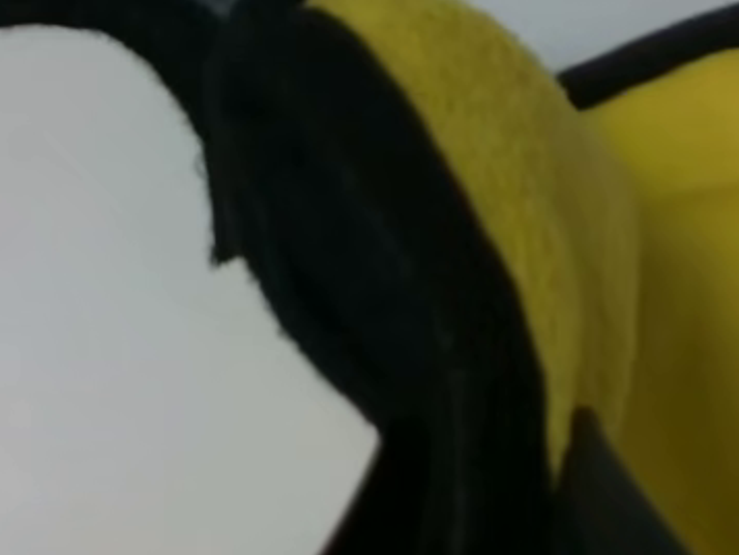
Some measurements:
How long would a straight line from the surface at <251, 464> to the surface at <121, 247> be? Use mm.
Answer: That's roughly 54 millimeters.
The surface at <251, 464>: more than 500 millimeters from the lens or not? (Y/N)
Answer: N
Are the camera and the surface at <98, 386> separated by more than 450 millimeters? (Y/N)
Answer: N
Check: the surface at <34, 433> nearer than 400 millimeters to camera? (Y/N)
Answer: Y
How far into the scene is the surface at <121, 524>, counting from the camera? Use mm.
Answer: It's 265 millimeters away.
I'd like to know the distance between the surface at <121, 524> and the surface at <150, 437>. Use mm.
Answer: approx 18 millimeters
